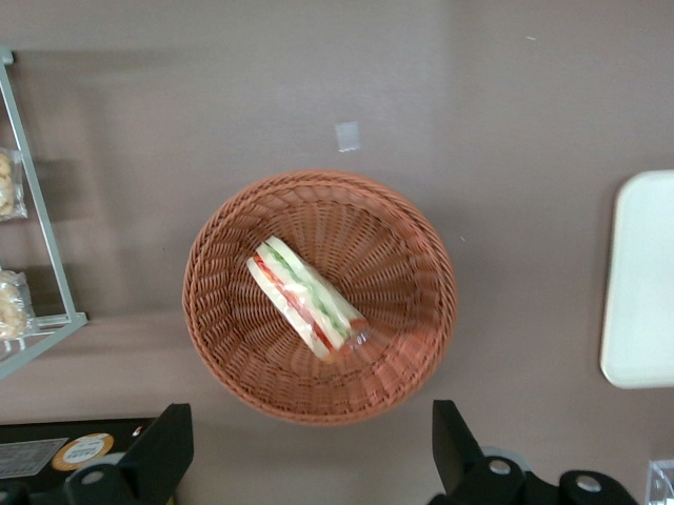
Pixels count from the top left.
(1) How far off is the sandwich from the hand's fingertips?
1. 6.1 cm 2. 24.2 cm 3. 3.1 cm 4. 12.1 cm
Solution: 2. 24.2 cm
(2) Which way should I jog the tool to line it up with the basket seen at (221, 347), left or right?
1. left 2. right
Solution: 1. left
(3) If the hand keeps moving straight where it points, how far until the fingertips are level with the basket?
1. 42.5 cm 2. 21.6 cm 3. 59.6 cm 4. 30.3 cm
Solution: 4. 30.3 cm
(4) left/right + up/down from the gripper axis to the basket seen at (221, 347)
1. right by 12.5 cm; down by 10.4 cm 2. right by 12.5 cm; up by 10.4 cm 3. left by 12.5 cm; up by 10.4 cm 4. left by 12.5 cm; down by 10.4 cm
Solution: 4. left by 12.5 cm; down by 10.4 cm
